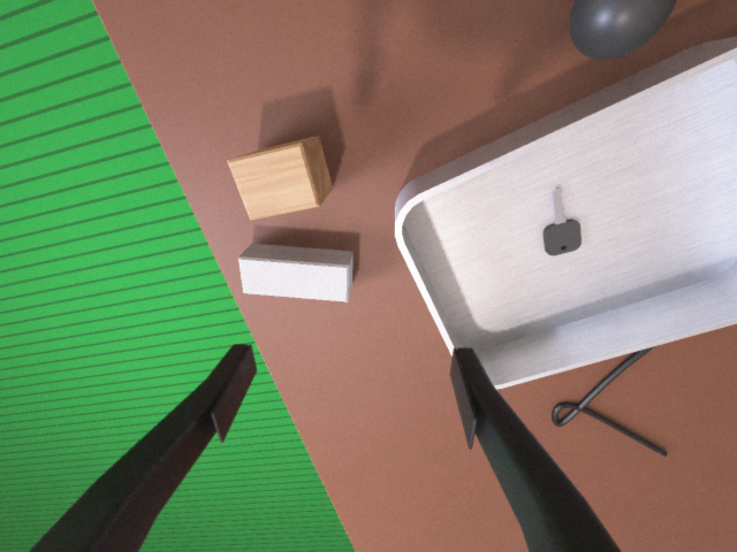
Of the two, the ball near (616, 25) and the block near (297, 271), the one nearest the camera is the ball.
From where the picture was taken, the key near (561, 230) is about 23.0 centimetres away.
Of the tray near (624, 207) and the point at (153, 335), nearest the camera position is the tray near (624, 207).
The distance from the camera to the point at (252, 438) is 172.7 centimetres.
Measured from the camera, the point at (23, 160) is 112.5 centimetres away.
